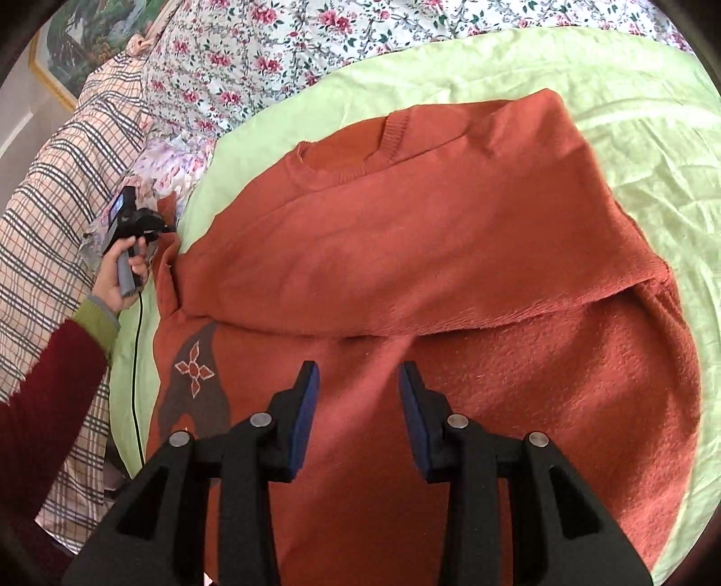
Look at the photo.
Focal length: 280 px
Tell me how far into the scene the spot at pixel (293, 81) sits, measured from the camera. 386 mm.
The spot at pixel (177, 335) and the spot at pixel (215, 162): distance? Around 425 mm, point to point.
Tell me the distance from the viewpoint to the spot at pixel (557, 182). 138 mm or so.
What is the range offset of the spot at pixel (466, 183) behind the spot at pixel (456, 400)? Just about 61 mm.
